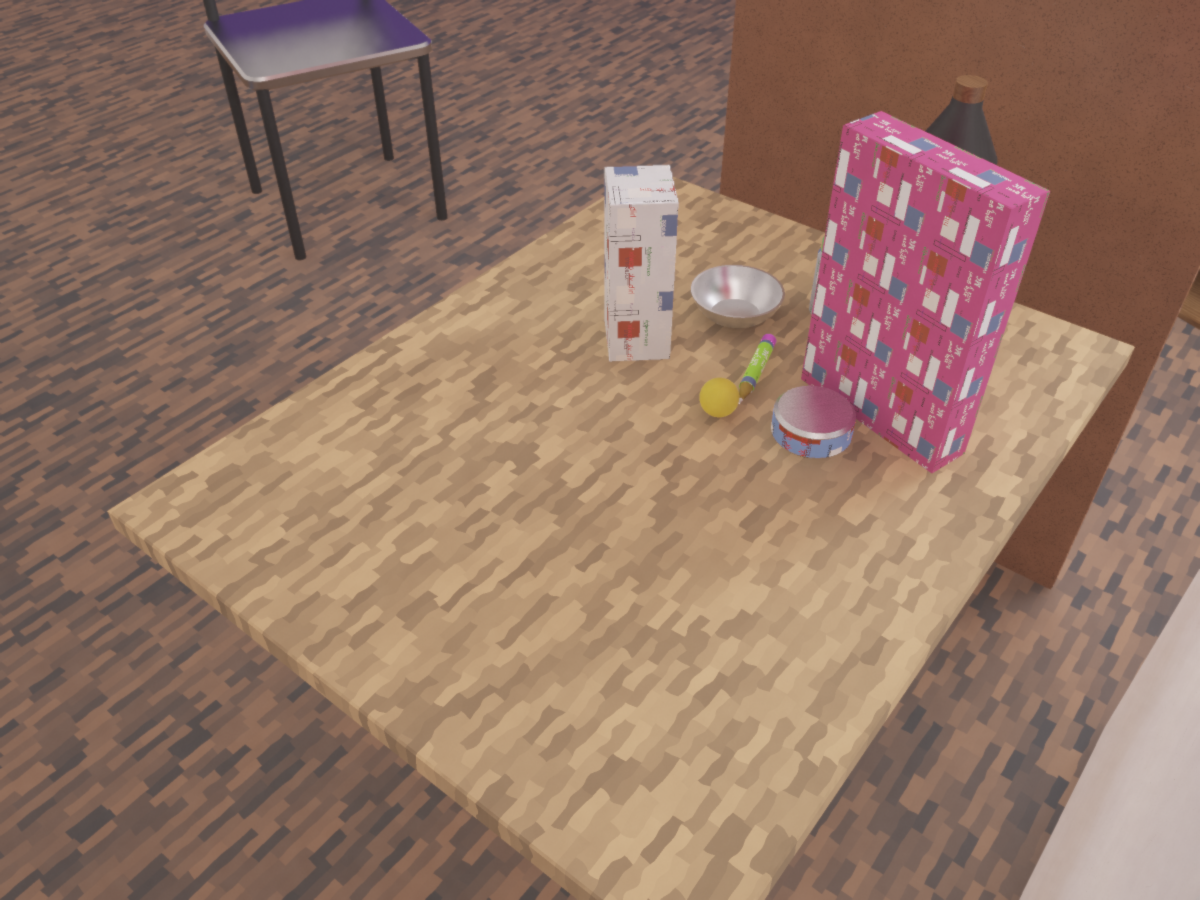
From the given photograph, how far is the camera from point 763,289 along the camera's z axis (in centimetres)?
126.7

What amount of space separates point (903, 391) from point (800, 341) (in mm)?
206

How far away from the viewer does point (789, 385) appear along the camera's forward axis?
3.807ft

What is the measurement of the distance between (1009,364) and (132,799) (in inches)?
52.54

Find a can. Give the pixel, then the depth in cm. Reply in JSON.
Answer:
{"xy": [813, 422], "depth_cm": 106.1}

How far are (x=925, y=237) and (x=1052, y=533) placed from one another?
3.150 feet

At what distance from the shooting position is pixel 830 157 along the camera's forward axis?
159.3 centimetres

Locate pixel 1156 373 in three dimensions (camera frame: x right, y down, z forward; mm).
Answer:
(1194, -164, 2216)

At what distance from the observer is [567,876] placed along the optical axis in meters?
0.751

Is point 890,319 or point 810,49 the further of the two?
point 810,49

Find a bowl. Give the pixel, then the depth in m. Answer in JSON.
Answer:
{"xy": [737, 295], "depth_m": 1.279}

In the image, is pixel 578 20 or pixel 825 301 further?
pixel 578 20

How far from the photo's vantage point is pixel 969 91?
1.008m

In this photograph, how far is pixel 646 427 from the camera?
1109 millimetres

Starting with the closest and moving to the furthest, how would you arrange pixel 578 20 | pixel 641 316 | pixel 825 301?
pixel 825 301 → pixel 641 316 → pixel 578 20

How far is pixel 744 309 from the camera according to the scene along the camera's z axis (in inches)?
49.67

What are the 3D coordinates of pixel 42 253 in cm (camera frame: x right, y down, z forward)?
(-139.1, -49.0, 257.6)

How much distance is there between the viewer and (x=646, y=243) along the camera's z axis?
1088 mm

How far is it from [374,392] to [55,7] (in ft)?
11.668
